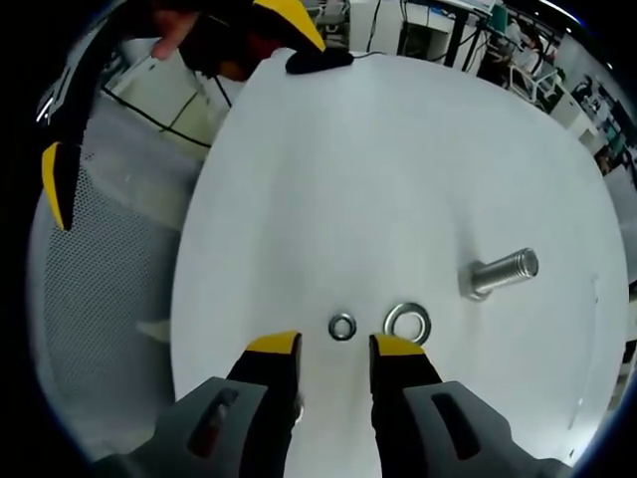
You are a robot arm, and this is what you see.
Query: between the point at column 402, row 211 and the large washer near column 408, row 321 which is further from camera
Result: point at column 402, row 211
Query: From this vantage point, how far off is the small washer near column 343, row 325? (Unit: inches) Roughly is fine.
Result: 5
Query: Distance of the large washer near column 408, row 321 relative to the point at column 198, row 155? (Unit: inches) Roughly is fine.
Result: 11
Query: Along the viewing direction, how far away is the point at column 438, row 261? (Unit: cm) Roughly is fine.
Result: 15
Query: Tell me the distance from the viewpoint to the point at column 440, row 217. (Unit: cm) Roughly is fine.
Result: 16
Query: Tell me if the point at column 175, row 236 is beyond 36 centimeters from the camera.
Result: no
